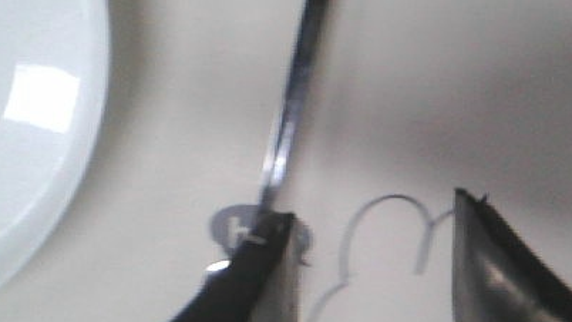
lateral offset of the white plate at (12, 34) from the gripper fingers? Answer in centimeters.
left 10.6 centimeters
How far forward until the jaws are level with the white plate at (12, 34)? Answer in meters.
0.095 meters
